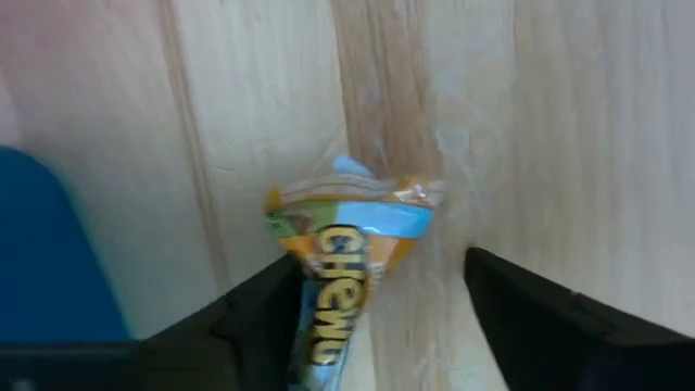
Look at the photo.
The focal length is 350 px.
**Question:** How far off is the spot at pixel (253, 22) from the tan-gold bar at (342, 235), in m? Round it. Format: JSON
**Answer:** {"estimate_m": 0.06}

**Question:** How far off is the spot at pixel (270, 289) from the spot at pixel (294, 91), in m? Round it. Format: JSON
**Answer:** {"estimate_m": 0.05}

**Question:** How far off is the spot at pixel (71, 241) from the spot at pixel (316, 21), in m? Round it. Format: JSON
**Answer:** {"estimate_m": 0.09}

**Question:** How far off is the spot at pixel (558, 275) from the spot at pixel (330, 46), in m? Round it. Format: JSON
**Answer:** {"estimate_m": 0.10}

